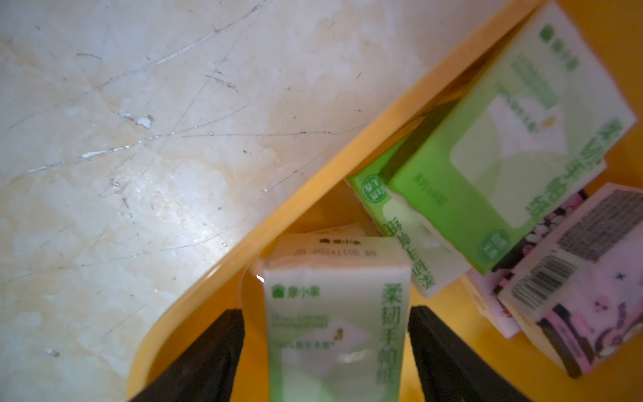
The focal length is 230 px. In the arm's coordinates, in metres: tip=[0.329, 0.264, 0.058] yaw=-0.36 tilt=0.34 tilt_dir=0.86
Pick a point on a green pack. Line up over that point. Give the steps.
Green pack: at (532, 129)
Going straight down, the gripper lands at: (323, 327)
Offset right in the picture ~ 0.070 m
Offset up in the picture ~ 0.075 m
Picture right, in the arm's axes = (cos(yaw), sin(yaw)) = (cos(-0.36), sin(-0.36)) = (0.936, -0.352)
Picture up, in the arm's axes = (-sin(yaw), cos(yaw)) = (0.352, 0.936)
Move = offset right * picture right + offset up * picture up = 0.070 * (0.936, -0.352) + 0.075 * (0.352, 0.936) = (0.092, 0.046) m
Target = tip + move = (0.329, 0.264) + (0.092, 0.046) = (0.421, 0.310) m
Distance to move = sqrt(0.092**2 + 0.046**2) = 0.103 m
Lined up already (within 0.02 m)? 0.103 >= 0.02, so no
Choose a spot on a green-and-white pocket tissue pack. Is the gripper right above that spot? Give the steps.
Green-and-white pocket tissue pack: at (336, 279)
Going straight down, the gripper lands at: (323, 327)
Offset right in the picture ~ 0.003 m
Offset up in the picture ~ 0.027 m
Picture right, in the arm's axes = (cos(yaw), sin(yaw)) = (cos(-0.36), sin(-0.36)) = (0.936, -0.352)
Picture up, in the arm's axes = (-sin(yaw), cos(yaw)) = (0.352, 0.936)
Move = offset right * picture right + offset up * picture up = 0.003 * (0.936, -0.352) + 0.027 * (0.352, 0.936) = (0.012, 0.024) m
Target = tip + move = (0.329, 0.264) + (0.012, 0.024) = (0.341, 0.288) m
Distance to move = sqrt(0.012**2 + 0.024**2) = 0.027 m
Lined up (within 0.02 m)? 0.027 >= 0.02, so no
